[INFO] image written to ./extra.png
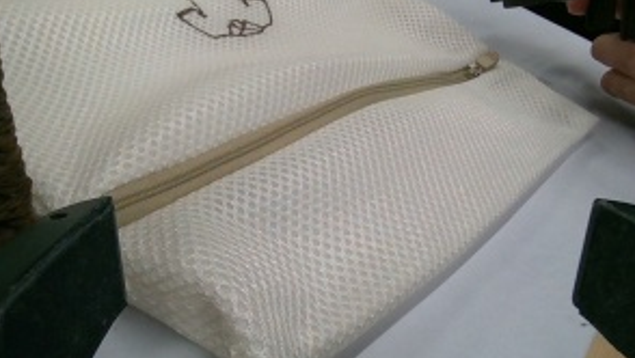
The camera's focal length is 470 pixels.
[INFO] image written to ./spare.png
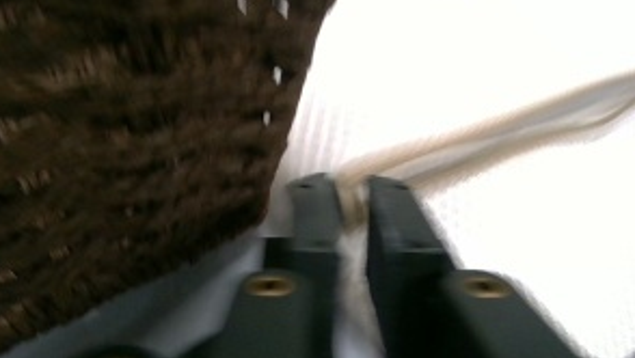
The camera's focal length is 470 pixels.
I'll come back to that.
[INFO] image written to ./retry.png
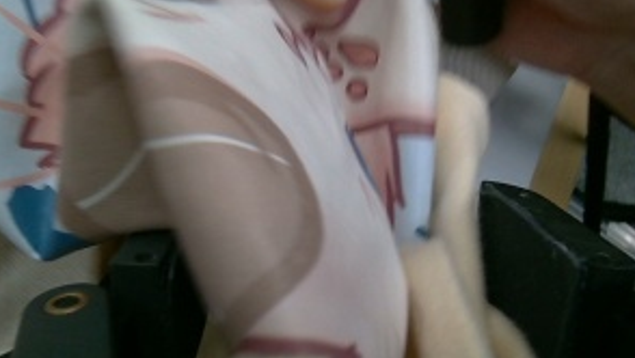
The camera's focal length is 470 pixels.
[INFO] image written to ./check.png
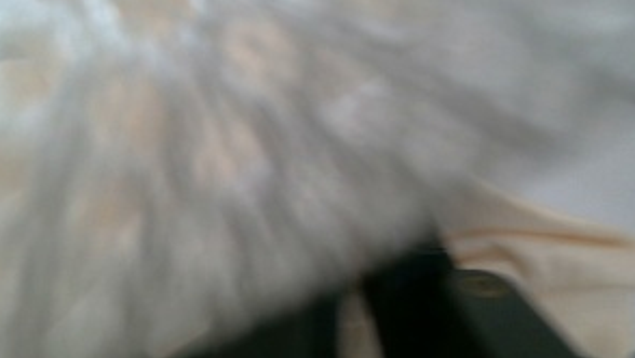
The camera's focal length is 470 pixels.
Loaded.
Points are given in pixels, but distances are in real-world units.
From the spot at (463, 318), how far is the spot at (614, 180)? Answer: 9.3 cm
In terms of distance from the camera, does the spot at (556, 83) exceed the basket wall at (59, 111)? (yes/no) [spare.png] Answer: yes
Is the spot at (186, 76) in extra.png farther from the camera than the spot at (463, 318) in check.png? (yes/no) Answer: yes
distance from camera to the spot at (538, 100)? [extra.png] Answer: 31.0 cm
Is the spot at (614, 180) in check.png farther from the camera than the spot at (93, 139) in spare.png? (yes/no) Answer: yes
